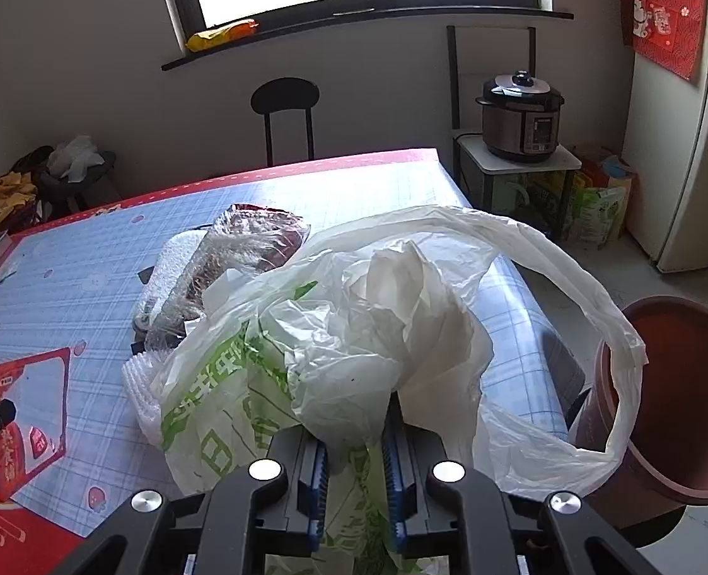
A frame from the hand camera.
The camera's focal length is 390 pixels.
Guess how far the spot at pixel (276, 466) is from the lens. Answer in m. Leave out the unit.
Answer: 0.077
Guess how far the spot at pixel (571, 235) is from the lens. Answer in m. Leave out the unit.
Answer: 1.424
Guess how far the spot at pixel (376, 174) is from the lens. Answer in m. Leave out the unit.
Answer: 0.596
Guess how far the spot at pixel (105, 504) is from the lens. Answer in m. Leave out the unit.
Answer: 0.267
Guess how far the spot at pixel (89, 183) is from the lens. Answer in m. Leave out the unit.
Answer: 1.145
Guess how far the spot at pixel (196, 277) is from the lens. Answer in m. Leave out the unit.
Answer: 0.334
